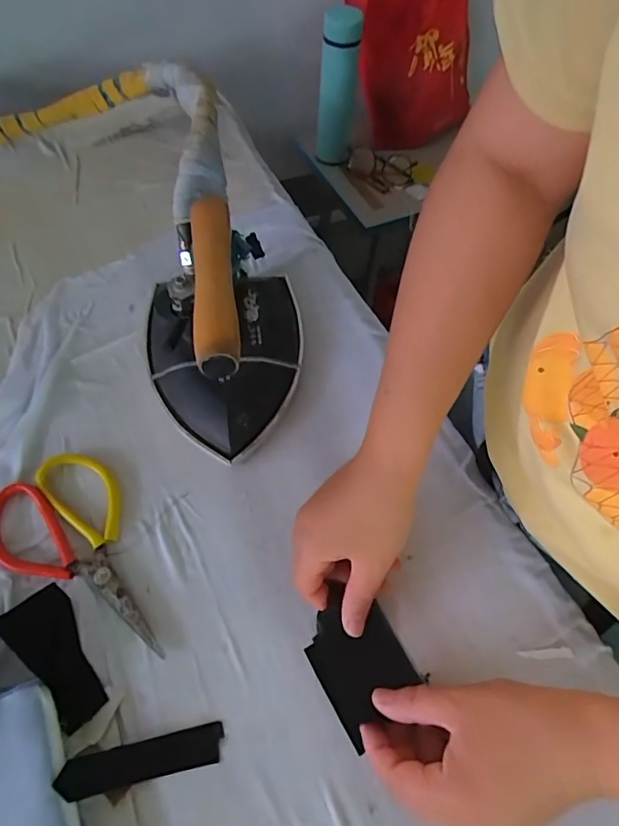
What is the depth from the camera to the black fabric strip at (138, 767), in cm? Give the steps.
Opposite edges: (52, 785), (223, 738)
Actual size across the view ≈ 10.7 cm
Size in pixels = √((223 - 52)² + (785 - 738)²) = 177 px
Focal length ≈ 490 px
Depth = focal length × actual size / size in pixels = 490 × 10.7 / 177 = 29.6 cm
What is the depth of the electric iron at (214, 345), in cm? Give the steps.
Opposite edges: (224, 200), (224, 460)
Actual size across the view ≈ 21.6 cm
Size in pixels = 460 - 200 = 260 px
Depth = focal length × actual size / size in pixels = 490 × 21.6 / 260 = 40.7 cm
